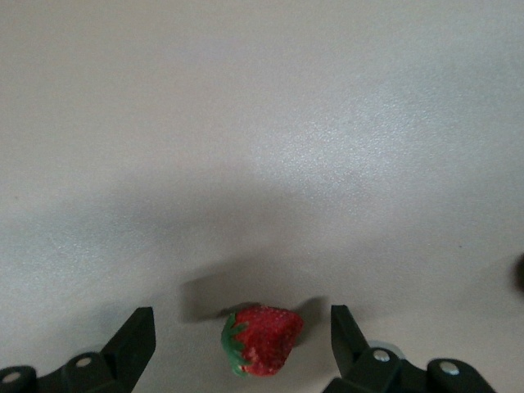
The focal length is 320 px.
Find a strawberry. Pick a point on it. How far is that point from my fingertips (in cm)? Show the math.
Where the fingertips would meet: at (243, 313), depth ≈ 16.4 cm
Strawberry: at (259, 333), depth ≈ 14.4 cm
Ahead = object depth − fingertip depth = 14.4 − 16.4 = -2.0 cm
Right of the fingertips ≈ 0.9 cm
Down from the fingertips ≈ 0.2 cm
Distance = √(ahead² + right² + down²) = √((-2.0)² + 0.9² + 0.2²) = 2.2 cm
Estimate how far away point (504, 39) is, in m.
0.153
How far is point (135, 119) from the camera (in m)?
0.159
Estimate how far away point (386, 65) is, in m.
0.155
